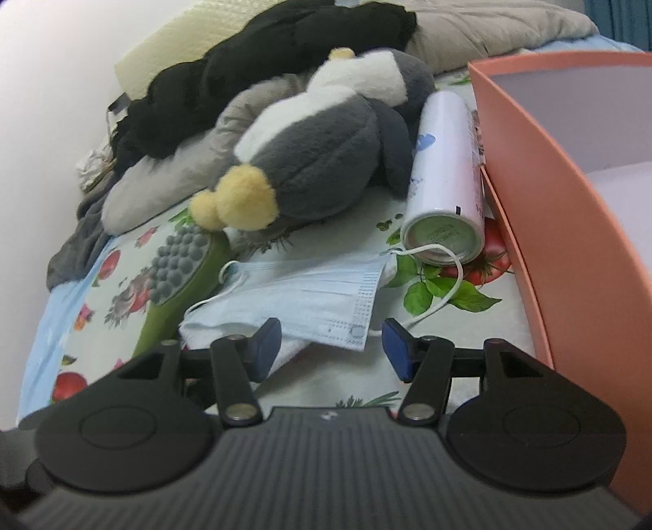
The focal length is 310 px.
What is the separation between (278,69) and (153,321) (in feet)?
1.295

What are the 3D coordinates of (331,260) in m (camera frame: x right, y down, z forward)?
(0.001, 0.006, 0.261)

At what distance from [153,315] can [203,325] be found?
0.082m

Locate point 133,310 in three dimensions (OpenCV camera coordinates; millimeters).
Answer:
(-265, 77, 340)

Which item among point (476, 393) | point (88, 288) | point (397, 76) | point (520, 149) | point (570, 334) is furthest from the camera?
point (88, 288)

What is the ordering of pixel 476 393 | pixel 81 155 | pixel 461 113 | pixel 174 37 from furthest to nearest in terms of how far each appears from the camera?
1. pixel 81 155
2. pixel 174 37
3. pixel 461 113
4. pixel 476 393

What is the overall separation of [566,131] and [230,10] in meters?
1.765

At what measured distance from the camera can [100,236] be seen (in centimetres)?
55.2

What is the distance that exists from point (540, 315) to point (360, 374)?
0.118m

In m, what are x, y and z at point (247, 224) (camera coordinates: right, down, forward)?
(-0.059, -0.021, 0.211)

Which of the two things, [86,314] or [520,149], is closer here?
[520,149]

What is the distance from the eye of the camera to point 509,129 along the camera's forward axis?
0.127 meters

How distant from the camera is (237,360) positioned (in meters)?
0.085

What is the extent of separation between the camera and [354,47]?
1.159 ft

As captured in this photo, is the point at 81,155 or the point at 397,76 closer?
the point at 397,76

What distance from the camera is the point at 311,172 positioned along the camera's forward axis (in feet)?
0.669

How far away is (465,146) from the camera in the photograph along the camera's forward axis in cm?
21.7

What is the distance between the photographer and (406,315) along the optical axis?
0.202m

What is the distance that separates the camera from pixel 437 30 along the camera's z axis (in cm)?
38.5

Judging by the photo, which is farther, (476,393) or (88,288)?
(88,288)

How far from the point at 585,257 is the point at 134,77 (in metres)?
2.052

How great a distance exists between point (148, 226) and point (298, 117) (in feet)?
1.351

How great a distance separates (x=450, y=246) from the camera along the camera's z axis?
0.640 feet
